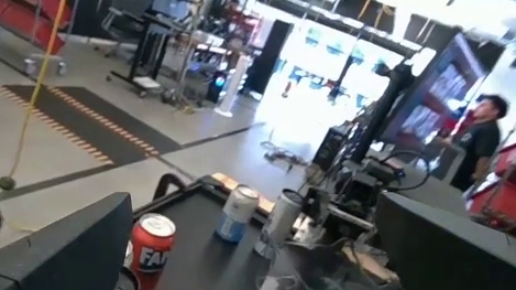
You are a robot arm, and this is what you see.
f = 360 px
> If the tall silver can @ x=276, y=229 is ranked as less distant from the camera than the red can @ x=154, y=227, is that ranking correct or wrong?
Wrong
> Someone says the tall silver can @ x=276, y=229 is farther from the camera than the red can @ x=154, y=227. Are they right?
Yes
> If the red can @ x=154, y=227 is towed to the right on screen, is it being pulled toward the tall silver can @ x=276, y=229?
Yes
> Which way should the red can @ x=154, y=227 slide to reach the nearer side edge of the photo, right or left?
Left
